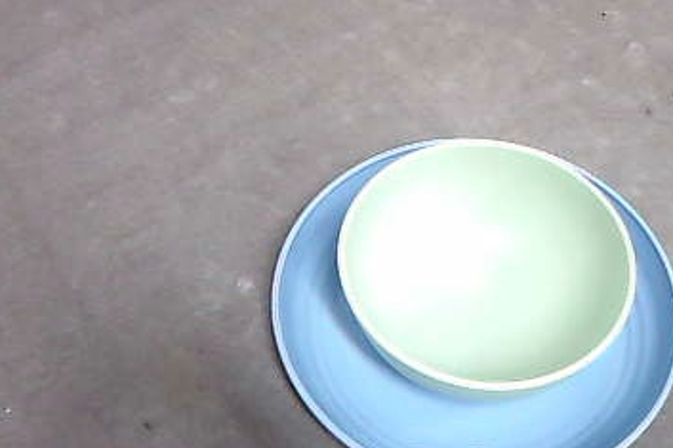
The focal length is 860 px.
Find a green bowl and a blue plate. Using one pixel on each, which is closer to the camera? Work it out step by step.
Green bowl: pixel (487, 269), depth ≈ 45.1 cm
Blue plate: pixel (555, 433), depth ≈ 40.6 cm
Compare the depths: 40.6 < 45.1
Answer: blue plate
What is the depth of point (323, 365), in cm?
41.3
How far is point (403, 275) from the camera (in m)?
0.439
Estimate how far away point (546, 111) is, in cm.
52.6
